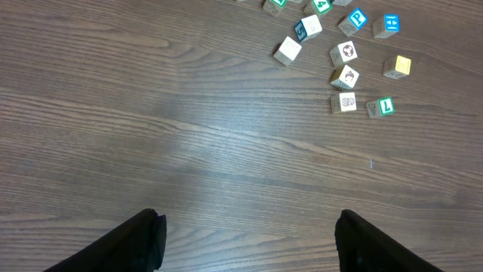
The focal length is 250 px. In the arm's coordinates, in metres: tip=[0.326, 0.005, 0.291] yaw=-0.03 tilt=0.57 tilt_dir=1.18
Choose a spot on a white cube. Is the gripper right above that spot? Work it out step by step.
White cube: pixel (289, 49)
Spot straight below the gripper: (197, 171)
Error right in the picture ≈ 0.138 m
Error up in the picture ≈ 0.198 m
Picture right, in the arm's axes = (cos(yaw), sin(yaw)) = (cos(-0.03), sin(-0.03)) = (1.000, -0.030)
Picture up, in the arm's axes = (-sin(yaw), cos(yaw)) = (0.030, 1.000)
Move = error right * picture right + error up * picture up = 0.138 * (1.000, -0.030) + 0.198 * (0.030, 1.000) = (0.144, 0.194) m
Goal = tip + move = (0.326, 0.005) + (0.144, 0.194) = (0.470, 0.199) m
Distance to move = sqrt(0.144^2 + 0.194^2) = 0.242 m
Lined up (within 0.02 m)? 0.242 >= 0.02, so no
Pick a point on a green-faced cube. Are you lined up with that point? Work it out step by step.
Green-faced cube: pixel (379, 106)
Spot straight below the gripper: (197, 171)
Error right in the picture ≈ 0.309 m
Error up in the picture ≈ 0.114 m
Picture right, in the arm's axes = (cos(yaw), sin(yaw)) = (cos(-0.03), sin(-0.03)) = (1.000, -0.030)
Picture up, in the arm's axes = (-sin(yaw), cos(yaw)) = (0.030, 1.000)
Move = error right * picture right + error up * picture up = 0.309 * (1.000, -0.030) + 0.114 * (0.030, 1.000) = (0.312, 0.105) m
Goal = tip + move = (0.326, 0.005) + (0.312, 0.105) = (0.638, 0.110) m
Distance to move = sqrt(0.312^2 + 0.105^2) = 0.329 m
Lined up (within 0.02 m)? 0.329 >= 0.02, so no
